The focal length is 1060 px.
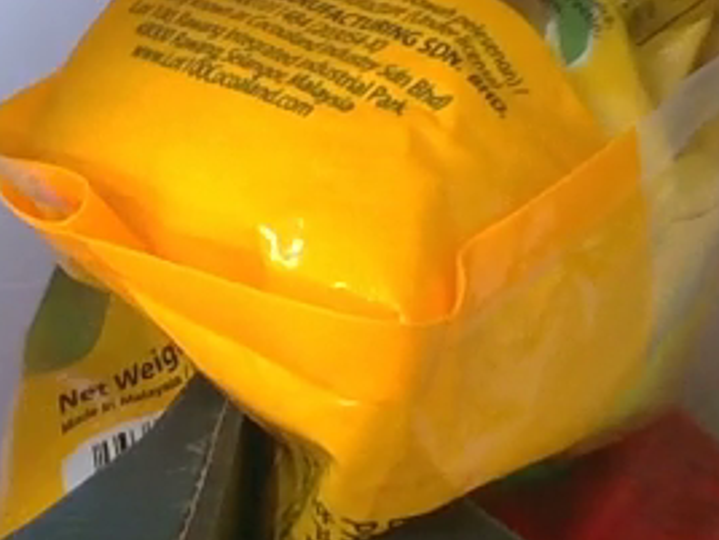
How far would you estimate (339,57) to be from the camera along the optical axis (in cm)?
9.3

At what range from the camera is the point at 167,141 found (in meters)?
0.09

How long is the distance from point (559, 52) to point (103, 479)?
0.06 metres

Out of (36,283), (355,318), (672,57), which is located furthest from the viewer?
(36,283)

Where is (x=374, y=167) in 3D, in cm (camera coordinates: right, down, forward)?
(0.1, -0.8, 8.7)

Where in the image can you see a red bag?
(650, 495)

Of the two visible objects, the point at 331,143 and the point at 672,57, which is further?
the point at 672,57

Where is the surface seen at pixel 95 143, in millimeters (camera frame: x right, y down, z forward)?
(-24, -11, 94)

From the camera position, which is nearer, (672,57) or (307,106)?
(307,106)

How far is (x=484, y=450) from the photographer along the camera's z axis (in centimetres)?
9.6

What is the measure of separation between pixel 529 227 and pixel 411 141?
13 millimetres

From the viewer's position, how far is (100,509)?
0.09 meters

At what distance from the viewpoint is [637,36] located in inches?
4.27

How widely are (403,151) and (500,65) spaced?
14 millimetres

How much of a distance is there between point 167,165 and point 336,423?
1.04 inches

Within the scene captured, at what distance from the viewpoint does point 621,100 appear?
104 mm

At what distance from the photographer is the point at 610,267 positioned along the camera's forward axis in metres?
0.10

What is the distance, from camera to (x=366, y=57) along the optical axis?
93 mm
